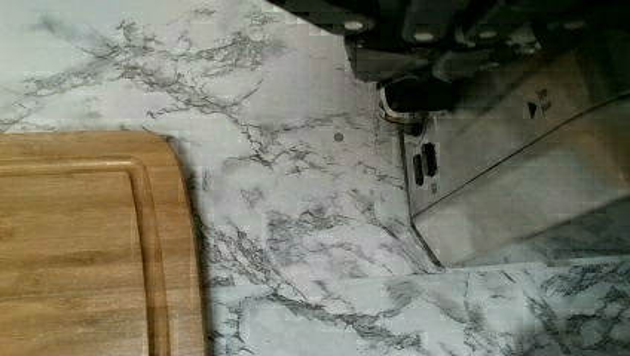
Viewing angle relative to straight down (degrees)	17
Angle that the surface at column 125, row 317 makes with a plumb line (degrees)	89
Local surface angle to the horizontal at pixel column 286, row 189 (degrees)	0
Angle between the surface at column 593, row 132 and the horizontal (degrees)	69
